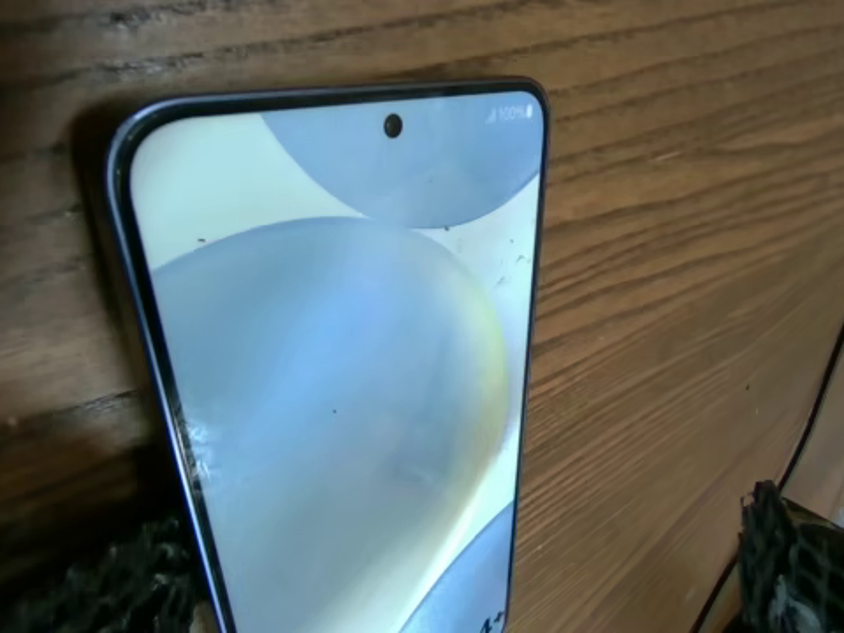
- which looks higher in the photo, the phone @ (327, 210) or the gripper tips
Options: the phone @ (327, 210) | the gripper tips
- the phone @ (327, 210)
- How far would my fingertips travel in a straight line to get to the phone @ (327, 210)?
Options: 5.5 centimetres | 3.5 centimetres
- 5.5 centimetres
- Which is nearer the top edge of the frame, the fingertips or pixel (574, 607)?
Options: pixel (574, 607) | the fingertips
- the fingertips
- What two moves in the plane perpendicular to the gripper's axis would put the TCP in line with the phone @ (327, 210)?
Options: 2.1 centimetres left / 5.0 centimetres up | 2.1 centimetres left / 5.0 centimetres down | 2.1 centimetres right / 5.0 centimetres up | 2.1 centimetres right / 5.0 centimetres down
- 2.1 centimetres left / 5.0 centimetres up
